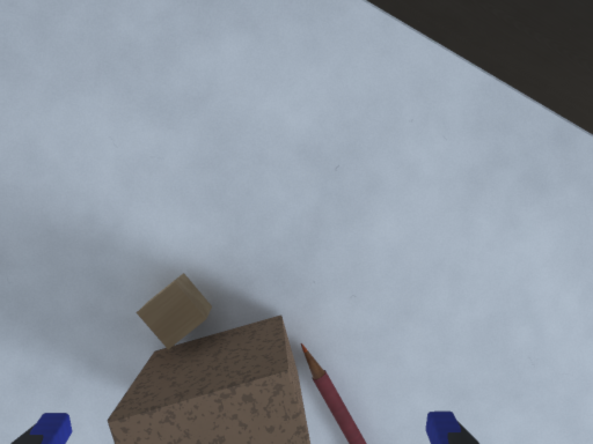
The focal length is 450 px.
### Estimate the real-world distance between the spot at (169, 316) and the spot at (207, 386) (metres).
around 0.050 m

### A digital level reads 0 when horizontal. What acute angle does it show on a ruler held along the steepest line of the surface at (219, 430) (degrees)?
around 0 degrees

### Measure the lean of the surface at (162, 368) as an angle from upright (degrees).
around 0 degrees

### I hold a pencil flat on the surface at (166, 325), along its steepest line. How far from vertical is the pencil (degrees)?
around 90 degrees

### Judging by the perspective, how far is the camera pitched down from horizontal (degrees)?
around 84 degrees

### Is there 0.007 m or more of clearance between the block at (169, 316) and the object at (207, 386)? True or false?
false

